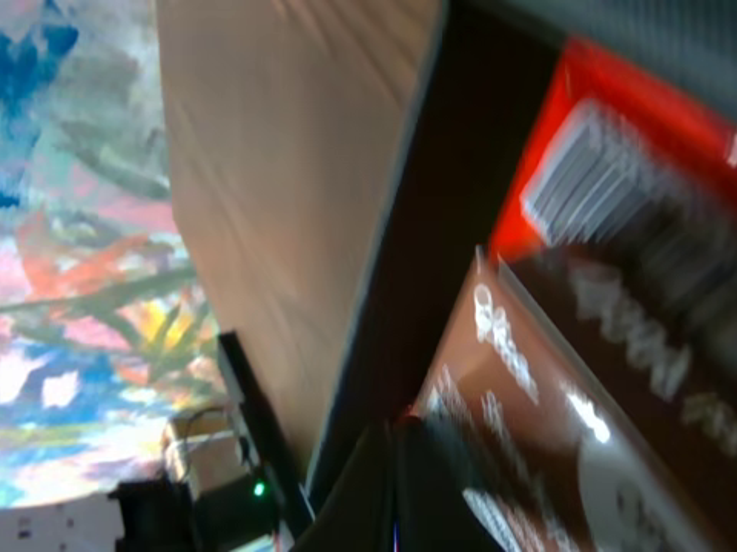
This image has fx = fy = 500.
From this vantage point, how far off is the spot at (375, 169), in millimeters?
254 millimeters

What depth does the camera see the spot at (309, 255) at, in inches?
14.0 inches

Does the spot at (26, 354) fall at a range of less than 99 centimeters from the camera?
nope

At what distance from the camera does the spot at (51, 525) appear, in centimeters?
37.2 centimeters

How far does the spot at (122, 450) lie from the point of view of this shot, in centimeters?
176.4 centimeters

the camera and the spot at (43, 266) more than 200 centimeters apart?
nope

